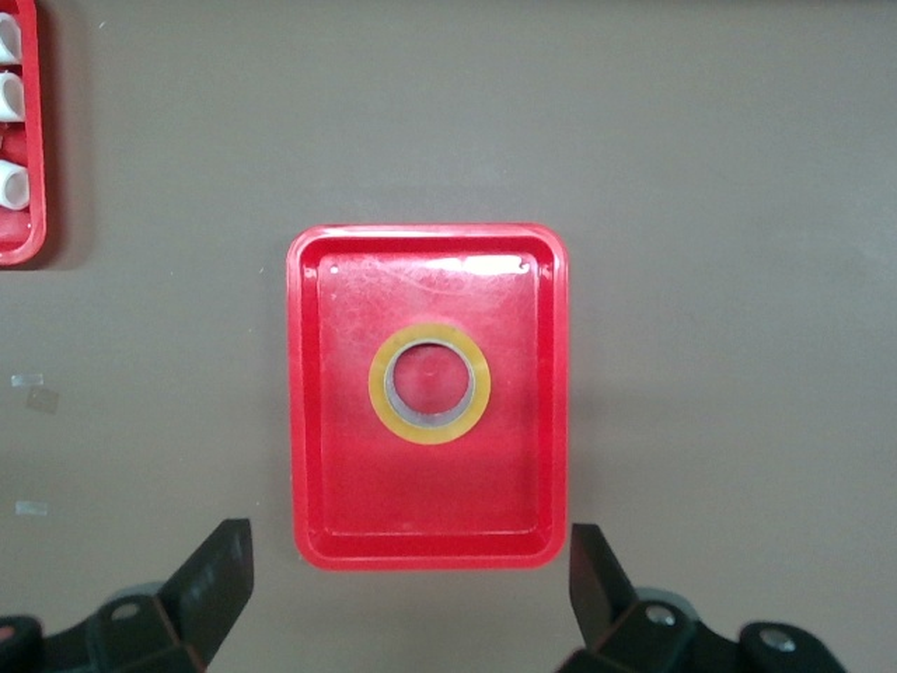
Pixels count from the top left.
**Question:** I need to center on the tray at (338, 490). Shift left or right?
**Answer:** left

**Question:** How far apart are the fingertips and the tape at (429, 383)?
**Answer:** approx. 38 centimeters

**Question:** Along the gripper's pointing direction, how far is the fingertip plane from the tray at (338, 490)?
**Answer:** approx. 37 centimeters

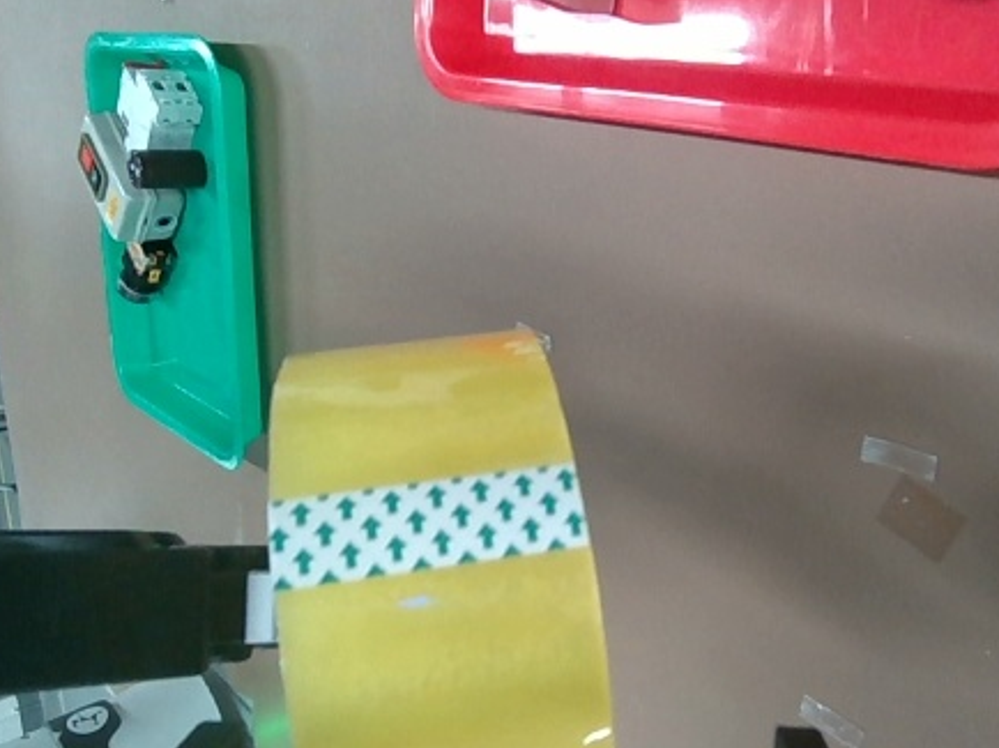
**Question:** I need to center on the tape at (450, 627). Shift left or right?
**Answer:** left

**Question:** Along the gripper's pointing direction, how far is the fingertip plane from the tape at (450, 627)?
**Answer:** approx. 2 centimeters

